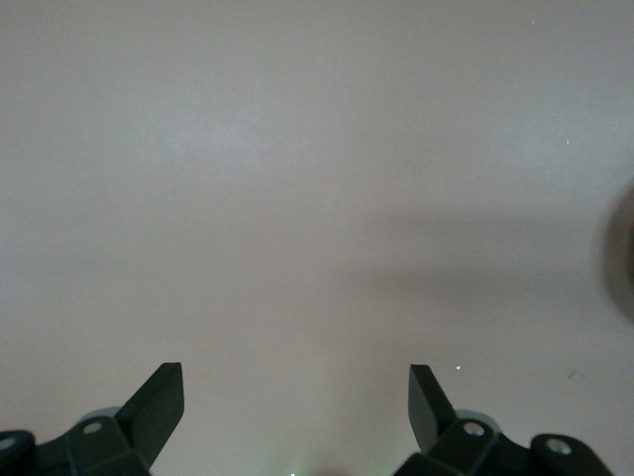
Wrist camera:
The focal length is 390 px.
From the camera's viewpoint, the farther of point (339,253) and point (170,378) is point (339,253).
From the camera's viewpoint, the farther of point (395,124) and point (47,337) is point (47,337).
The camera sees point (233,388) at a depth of 67.9 cm.
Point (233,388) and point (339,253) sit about 30.9 cm from each other.
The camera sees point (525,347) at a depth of 63.2 cm.
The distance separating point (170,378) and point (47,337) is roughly 71.0 cm.
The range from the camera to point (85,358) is 68.7 cm.
